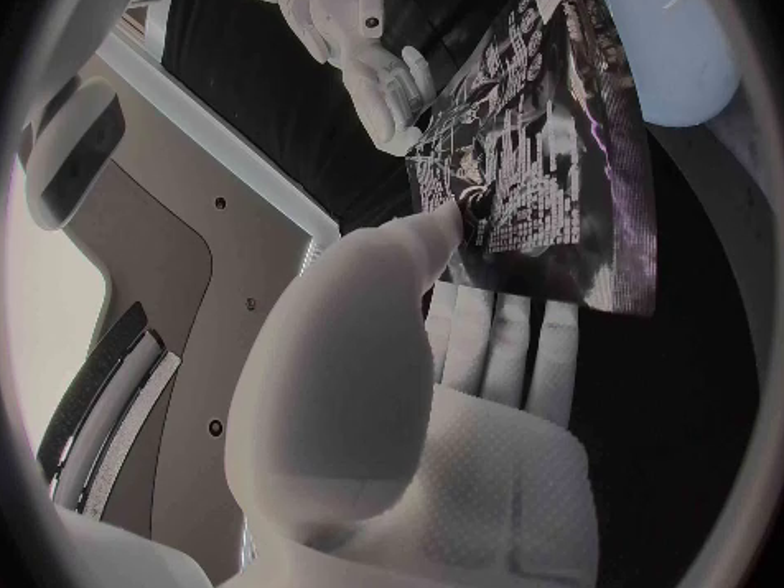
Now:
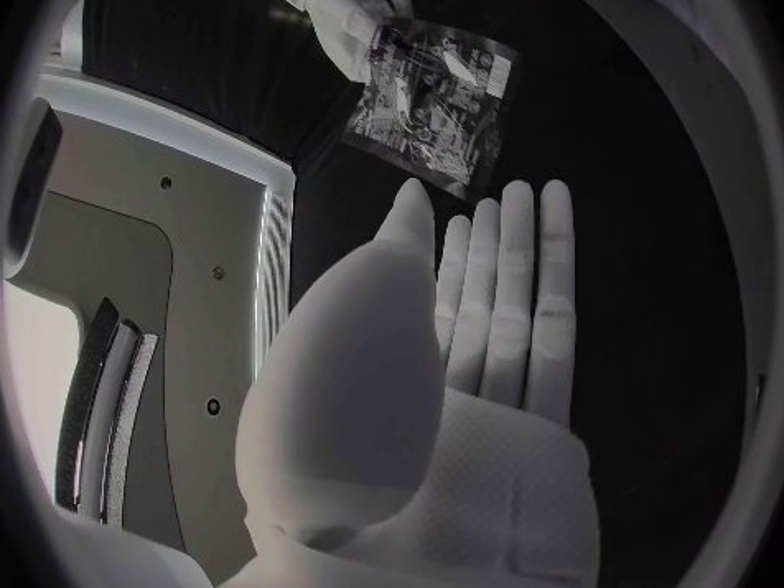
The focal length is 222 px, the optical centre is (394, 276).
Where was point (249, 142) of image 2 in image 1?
[303, 191]
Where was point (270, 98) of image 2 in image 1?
[330, 157]
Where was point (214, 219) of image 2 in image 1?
[258, 253]
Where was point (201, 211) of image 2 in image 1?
[247, 241]
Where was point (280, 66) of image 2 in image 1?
[343, 130]
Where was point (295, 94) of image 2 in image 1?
[353, 160]
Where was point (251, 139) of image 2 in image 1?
[305, 189]
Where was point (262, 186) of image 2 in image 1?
[308, 237]
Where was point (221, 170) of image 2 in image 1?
[273, 209]
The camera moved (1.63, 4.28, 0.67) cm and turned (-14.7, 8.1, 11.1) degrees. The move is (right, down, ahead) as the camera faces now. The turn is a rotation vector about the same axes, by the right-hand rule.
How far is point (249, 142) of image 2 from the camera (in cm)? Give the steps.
In image 1: (303, 191)
Lens distortion: too large to triangulate
Estimated depth ~ 124.4 cm
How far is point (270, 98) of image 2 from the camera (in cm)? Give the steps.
In image 1: (330, 157)
Lens distortion: too large to triangulate
Estimated depth ~ 105.2 cm
